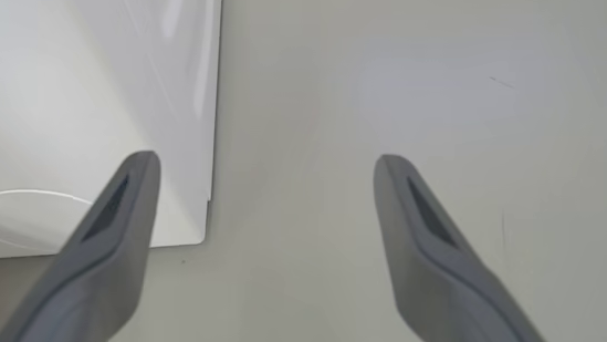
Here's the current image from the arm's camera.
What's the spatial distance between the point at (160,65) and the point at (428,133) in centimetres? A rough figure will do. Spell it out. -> Twenty-six centimetres
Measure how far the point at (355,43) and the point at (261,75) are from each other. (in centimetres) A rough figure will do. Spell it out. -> Ten centimetres
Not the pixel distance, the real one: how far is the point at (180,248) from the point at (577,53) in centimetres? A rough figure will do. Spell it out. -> Forty-one centimetres
